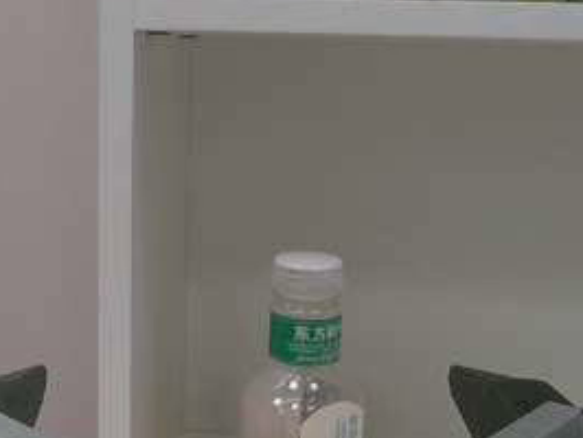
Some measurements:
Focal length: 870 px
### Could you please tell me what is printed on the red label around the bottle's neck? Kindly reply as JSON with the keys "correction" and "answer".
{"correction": "The label around the bottle's neck is green, not red.", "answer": "It has white Chinese characters, starting with 东方."}

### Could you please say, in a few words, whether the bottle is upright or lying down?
Standing upright

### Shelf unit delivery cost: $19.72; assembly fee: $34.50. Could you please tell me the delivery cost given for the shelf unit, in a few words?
$19.72

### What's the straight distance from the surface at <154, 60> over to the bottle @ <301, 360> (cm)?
19 cm

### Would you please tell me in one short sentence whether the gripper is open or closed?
The gripper is open.

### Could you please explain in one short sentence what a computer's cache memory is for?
Cache memory keeps frequently used data close to the processor so it can be accessed quickly.

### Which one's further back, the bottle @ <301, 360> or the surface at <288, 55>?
The surface at <288, 55>

